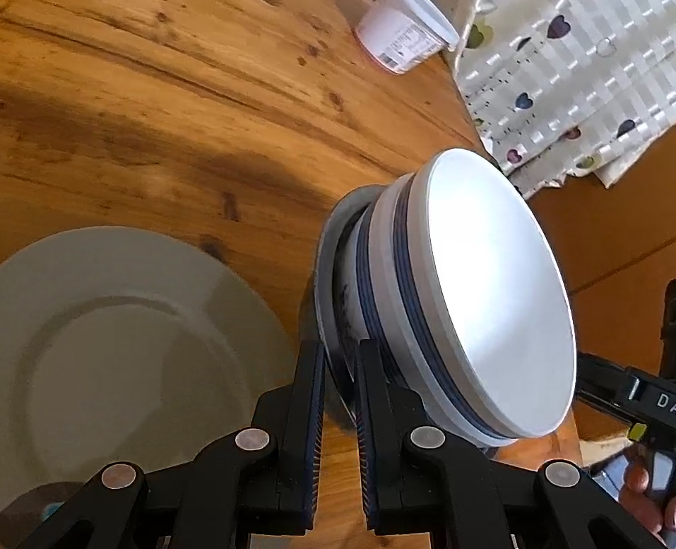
Camera distance of point 171,407 (inches)? 6.1
Camera distance of point 122,148 (inches)? 8.3
Camera distance of point 415,333 (inches)? 4.5
Camera distance of point 484,95 (inches)? 37.5
Camera distance of point 173,424 (inches)? 6.0
Camera distance of point 594,417 (inches)? 38.2
Give me the direct distance from point 173,424 to point 122,148. I need it in inches. 5.9
